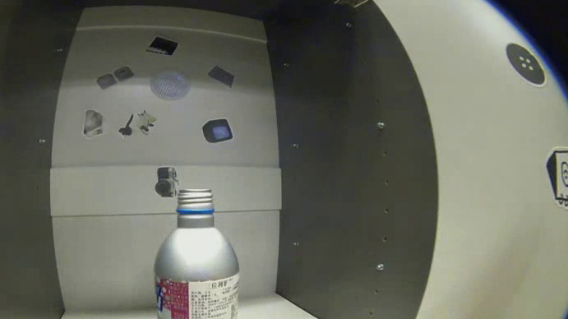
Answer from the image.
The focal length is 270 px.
Which of the pink label at <197, 299> or pixel <200, 237> is the shorter distance from the camera?
pink label at <197, 299>

Which is the more distant of pixel <49, 92> and pixel <271, 191>?
pixel <271, 191>

what depth is pixel <360, 129> at
Use inches.
12.3

In the actual world, the pink label at <197, 299> is how far from pixel <235, 63>? Use inches.
18.1

